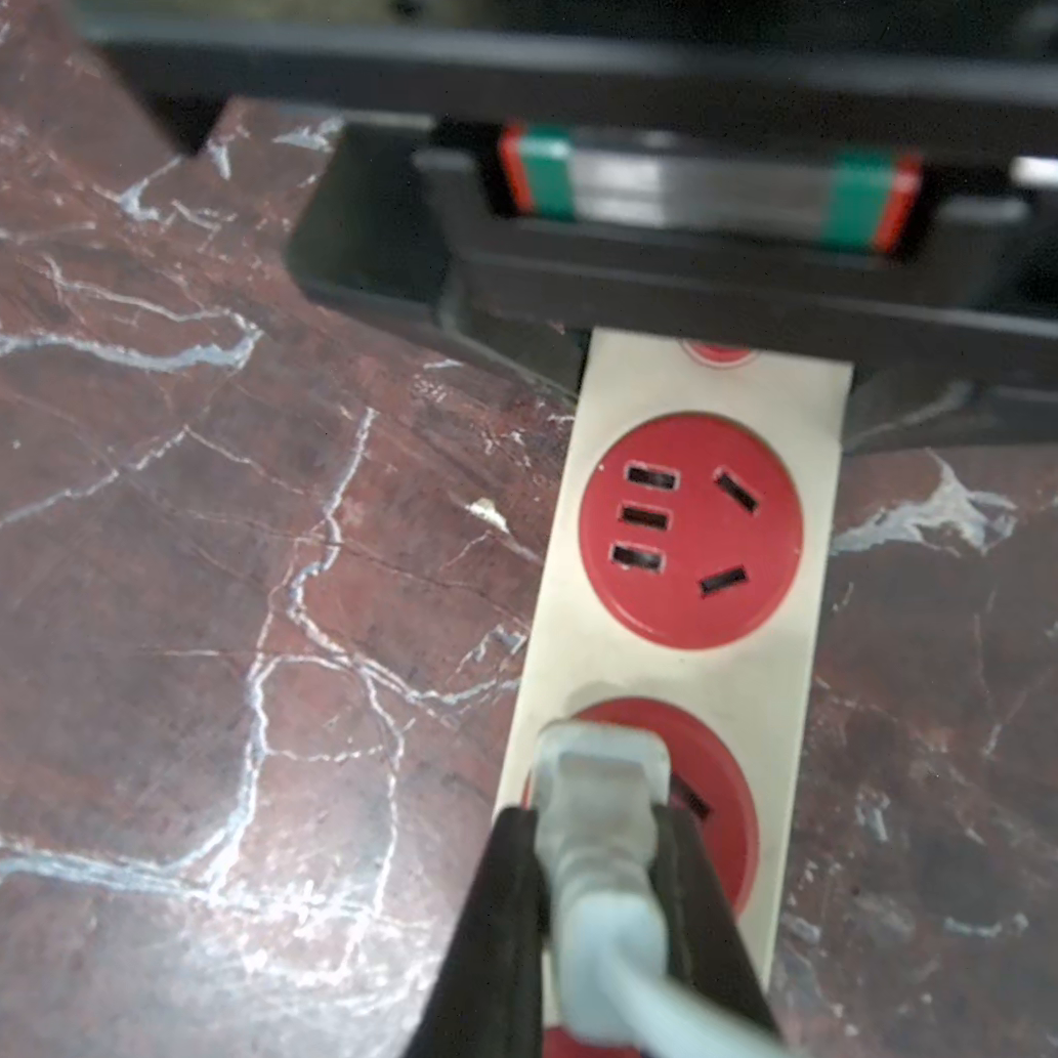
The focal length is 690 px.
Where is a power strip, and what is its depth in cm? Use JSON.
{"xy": [741, 685], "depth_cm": 11.1}
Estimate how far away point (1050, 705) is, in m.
0.14
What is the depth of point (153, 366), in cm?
15.5
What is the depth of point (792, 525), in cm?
11.3
